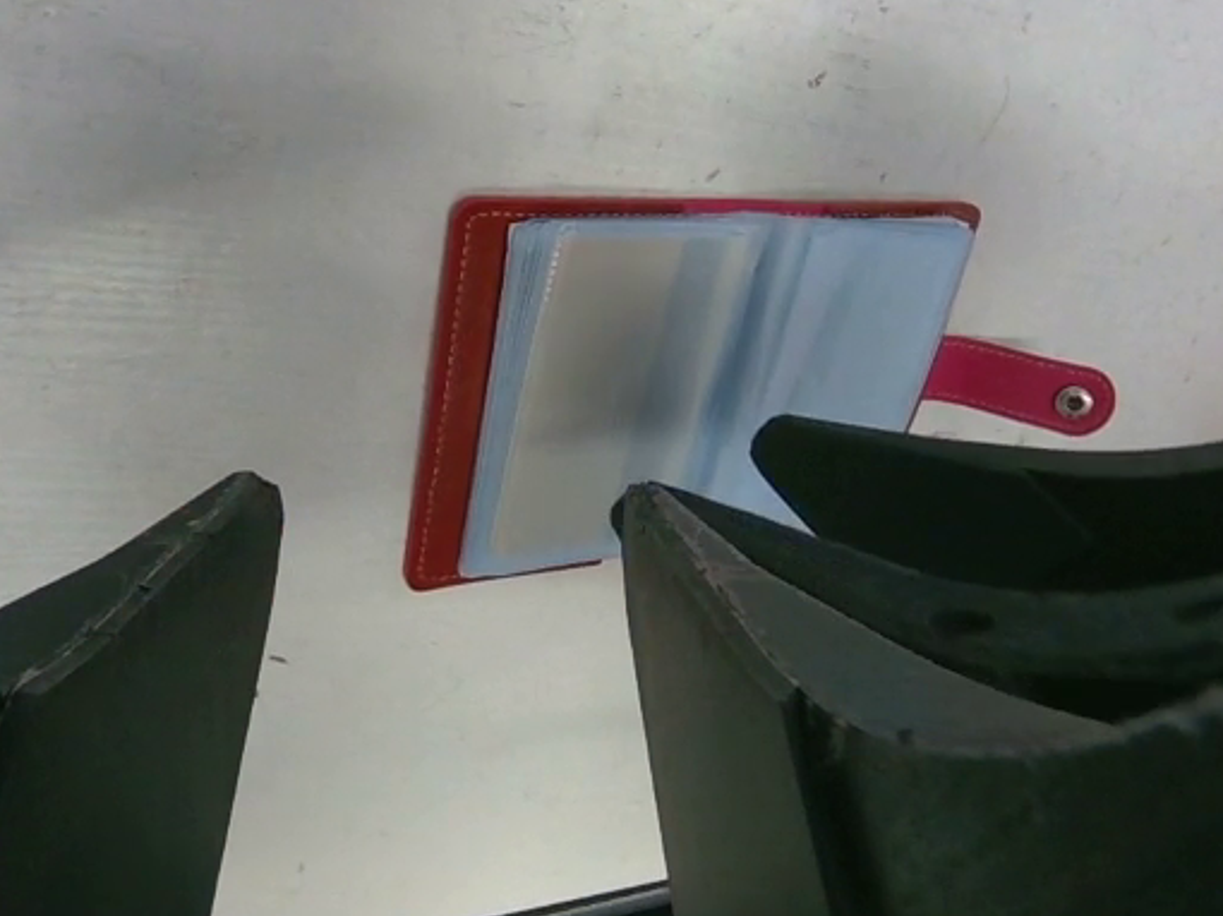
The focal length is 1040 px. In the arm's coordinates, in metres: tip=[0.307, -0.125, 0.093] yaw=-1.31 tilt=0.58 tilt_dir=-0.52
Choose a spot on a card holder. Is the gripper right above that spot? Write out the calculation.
Card holder: pixel (653, 322)
Where the gripper would land: (291, 291)
Error right in the image ≈ 0.087 m
Error up in the image ≈ -0.021 m
Image right, in the arm's axes = (cos(yaw), sin(yaw)) = (cos(-1.31), sin(-1.31)) = (0.258, -0.966)
Image up, in the arm's axes = (-sin(yaw), cos(yaw)) = (0.966, 0.258)
Move = error right · image right + error up · image up = 0.087 · (0.258, -0.966) + (-0.021) · (0.966, 0.258) = (0.002, -0.089) m
New position = tip + move = (0.307, -0.125) + (0.002, -0.089) = (0.309, -0.214) m
Distance to move = √(0.002² + (-0.089)²) = 0.089 m
Lined up (within 0.02 m)? 0.089 ≥ 0.02, so no
